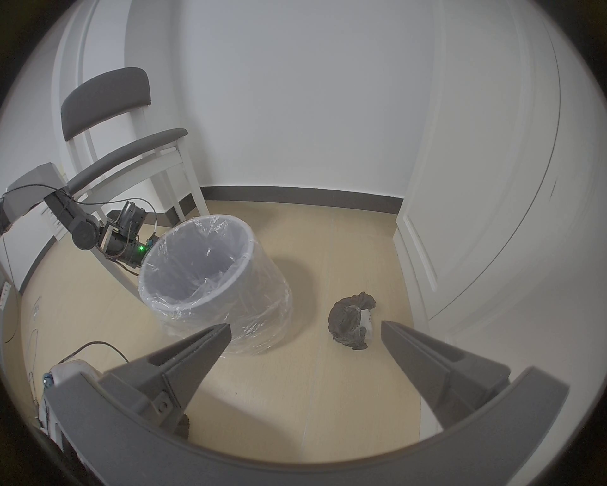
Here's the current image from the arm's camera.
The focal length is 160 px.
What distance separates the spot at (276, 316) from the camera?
Approximately 295 mm
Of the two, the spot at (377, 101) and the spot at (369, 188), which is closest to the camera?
The spot at (377, 101)
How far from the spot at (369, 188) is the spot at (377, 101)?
Approximately 376 mm
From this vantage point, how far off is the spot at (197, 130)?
Approximately 637 mm
